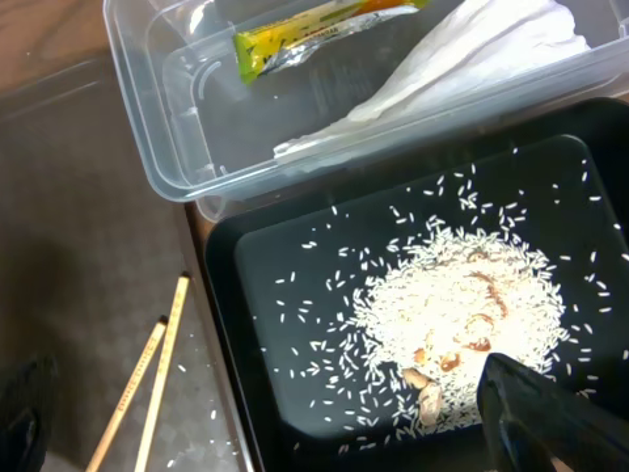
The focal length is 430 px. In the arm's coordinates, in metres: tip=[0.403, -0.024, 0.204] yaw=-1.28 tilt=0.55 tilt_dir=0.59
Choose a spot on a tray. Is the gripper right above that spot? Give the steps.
Tray: pixel (591, 138)
Spot straight below the gripper: (317, 311)
Offset right in the picture ≈ 0.176 m
Offset up in the picture ≈ 0.114 m
Picture right, in the arm's axes = (cos(yaw), sin(yaw)) = (cos(-1.28), sin(-1.28)) = (0.287, -0.958)
Picture up, in the arm's axes = (-sin(yaw), cos(yaw)) = (0.958, 0.287)
Move = offset right × picture right + offset up × picture up = 0.176 × (0.287, -0.958) + 0.114 × (0.958, 0.287) = (0.160, -0.136) m
New position = tip + move = (0.403, -0.024) + (0.160, -0.136) = (0.563, -0.160) m
Distance to move = √(0.160² + (-0.136)²) = 0.210 m
Lined up (within 0.02 m)? 0.210 ≥ 0.02, so no
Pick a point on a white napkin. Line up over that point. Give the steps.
White napkin: pixel (498, 38)
Spot straight below the gripper: (317, 311)
Offset right in the picture ≈ 0.119 m
Offset up in the picture ≈ 0.178 m
Picture right, in the arm's axes = (cos(yaw), sin(yaw)) = (cos(-1.28), sin(-1.28)) = (0.287, -0.958)
Picture up, in the arm's axes = (-sin(yaw), cos(yaw)) = (0.958, 0.287)
Move = offset right × picture right + offset up × picture up = 0.119 × (0.287, -0.958) + 0.178 × (0.958, 0.287) = (0.205, -0.063) m
New position = tip + move = (0.403, -0.024) + (0.205, -0.063) = (0.608, -0.087) m
Distance to move = √(0.205² + (-0.063)²) = 0.214 m
Lined up before moving (within 0.02 m)? 0.214 ≥ 0.02, so no
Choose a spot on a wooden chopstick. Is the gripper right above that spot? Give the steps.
Wooden chopstick: pixel (181, 290)
Spot straight below the gripper: (317, 311)
Offset right in the picture ≈ -0.102 m
Offset up in the picture ≈ 0.013 m
Picture right, in the arm's axes = (cos(yaw), sin(yaw)) = (cos(-1.28), sin(-1.28)) = (0.287, -0.958)
Picture up, in the arm's axes = (-sin(yaw), cos(yaw)) = (0.958, 0.287)
Move = offset right × picture right + offset up × picture up = -0.102 × (0.287, -0.958) + 0.013 × (0.958, 0.287) = (-0.017, 0.101) m
New position = tip + move = (0.403, -0.024) + (-0.017, 0.101) = (0.386, 0.077) m
Distance to move = √((-0.017)² + 0.101²) = 0.102 m
Lined up (within 0.02 m)? 0.102 ≥ 0.02, so no
